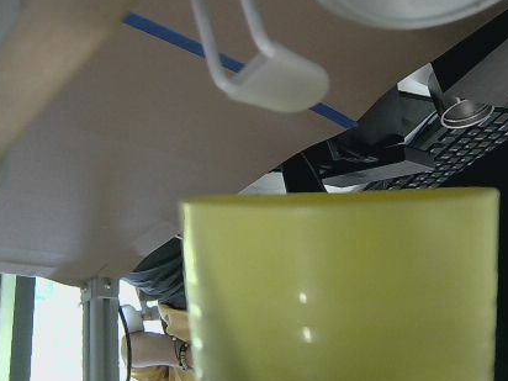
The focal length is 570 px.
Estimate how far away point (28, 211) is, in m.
0.500
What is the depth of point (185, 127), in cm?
43.5
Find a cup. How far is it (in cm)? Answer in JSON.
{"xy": [343, 306], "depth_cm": 10.0}
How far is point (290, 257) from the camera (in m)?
0.100
